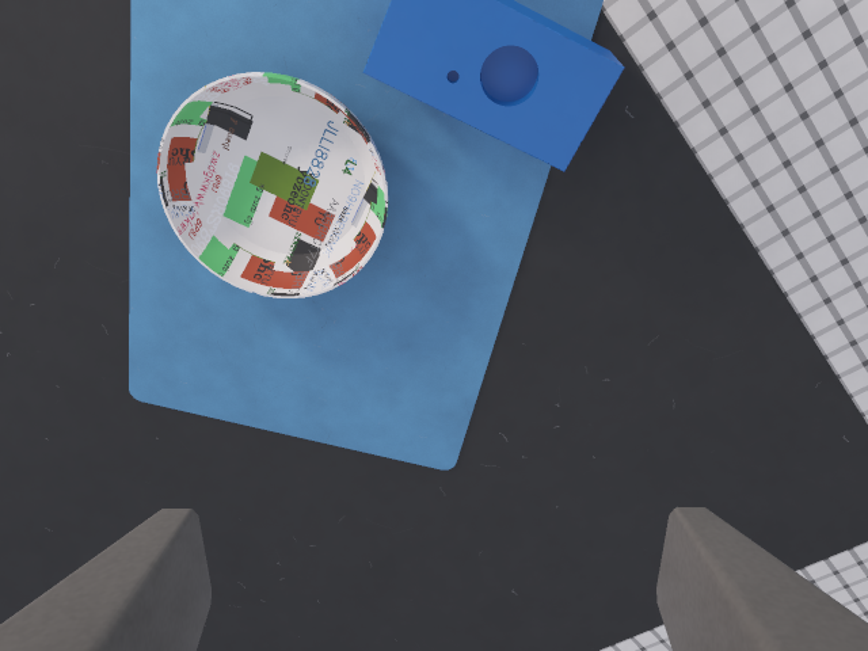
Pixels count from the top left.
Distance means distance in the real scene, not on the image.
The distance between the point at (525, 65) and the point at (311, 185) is 0.17 m.
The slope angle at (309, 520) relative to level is 0 deg.
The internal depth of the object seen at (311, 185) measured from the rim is 0.03 m.
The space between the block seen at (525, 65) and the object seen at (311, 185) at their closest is 0.03 m.
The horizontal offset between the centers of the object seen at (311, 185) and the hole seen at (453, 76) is 0.14 m.
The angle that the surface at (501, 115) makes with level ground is 0 deg.
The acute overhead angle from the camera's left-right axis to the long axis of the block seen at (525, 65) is 25 deg.
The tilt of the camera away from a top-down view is 30 deg.
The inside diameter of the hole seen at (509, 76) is 0.03 m.
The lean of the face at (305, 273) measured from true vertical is 37 deg.
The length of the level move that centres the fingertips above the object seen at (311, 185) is 0.15 m.
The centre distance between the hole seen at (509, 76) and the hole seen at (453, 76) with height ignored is 0.03 m.
